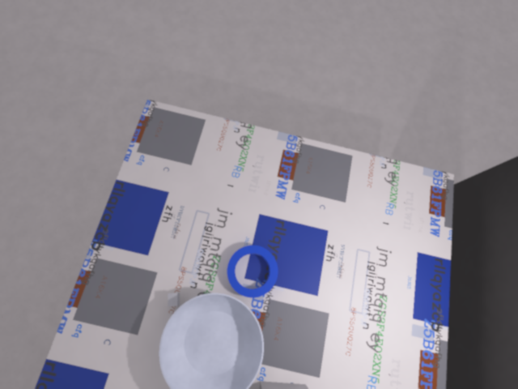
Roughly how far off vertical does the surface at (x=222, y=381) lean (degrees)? about 52°
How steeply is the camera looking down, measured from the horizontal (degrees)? about 73°
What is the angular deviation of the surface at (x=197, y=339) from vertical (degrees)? about 90°
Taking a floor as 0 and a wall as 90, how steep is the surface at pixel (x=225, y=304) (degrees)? about 44°
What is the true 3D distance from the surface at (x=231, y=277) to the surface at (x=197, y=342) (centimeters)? about 14.6 cm
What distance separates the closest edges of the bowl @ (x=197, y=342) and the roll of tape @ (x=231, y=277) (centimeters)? about 1.7 cm
